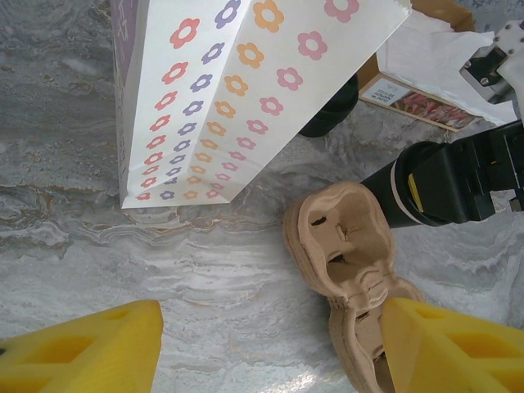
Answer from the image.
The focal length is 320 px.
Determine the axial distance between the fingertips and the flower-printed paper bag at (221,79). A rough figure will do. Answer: 5in
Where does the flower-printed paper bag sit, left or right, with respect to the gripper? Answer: left
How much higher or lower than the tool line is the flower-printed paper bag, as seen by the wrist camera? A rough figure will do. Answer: up: 2in
